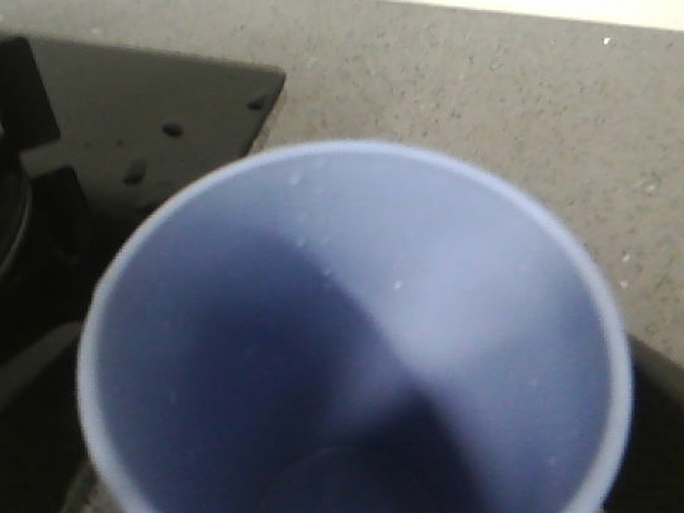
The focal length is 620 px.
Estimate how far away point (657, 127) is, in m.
0.310
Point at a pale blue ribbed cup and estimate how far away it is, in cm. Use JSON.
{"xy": [348, 325], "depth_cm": 13.7}
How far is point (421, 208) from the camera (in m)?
0.115
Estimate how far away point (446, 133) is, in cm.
30.7
